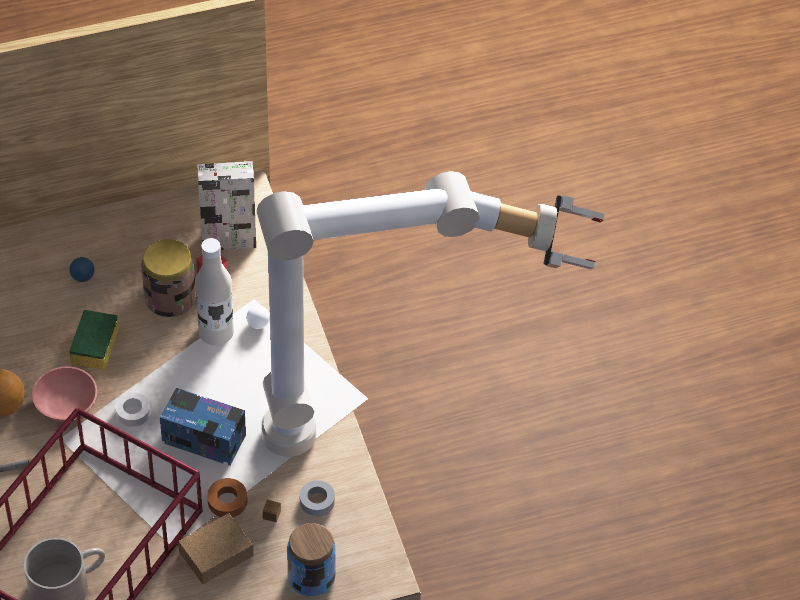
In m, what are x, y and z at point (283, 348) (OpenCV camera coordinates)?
(-0.180, 0.075, 3.570)

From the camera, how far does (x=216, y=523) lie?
11.998 ft

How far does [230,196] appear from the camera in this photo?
12.878 feet

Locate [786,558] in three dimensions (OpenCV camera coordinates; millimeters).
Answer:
(768, 514, 4601)

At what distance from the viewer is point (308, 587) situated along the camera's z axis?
11.783 ft

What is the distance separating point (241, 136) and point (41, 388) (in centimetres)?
58.7

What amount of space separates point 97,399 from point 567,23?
6.738 feet

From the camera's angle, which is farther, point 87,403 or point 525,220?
point 87,403

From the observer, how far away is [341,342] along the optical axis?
192.92 inches

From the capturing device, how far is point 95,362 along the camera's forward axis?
3860 mm

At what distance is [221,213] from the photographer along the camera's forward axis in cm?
395.8

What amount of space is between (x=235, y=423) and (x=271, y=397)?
7.9 centimetres

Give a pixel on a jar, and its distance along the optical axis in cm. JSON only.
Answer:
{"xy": [168, 278], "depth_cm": 386.1}

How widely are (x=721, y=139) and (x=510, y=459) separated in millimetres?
1019

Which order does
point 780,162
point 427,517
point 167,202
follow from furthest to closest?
point 780,162
point 427,517
point 167,202

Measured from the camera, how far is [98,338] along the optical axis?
12.693 ft

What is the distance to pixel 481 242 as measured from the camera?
5.08m

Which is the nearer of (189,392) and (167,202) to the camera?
(189,392)
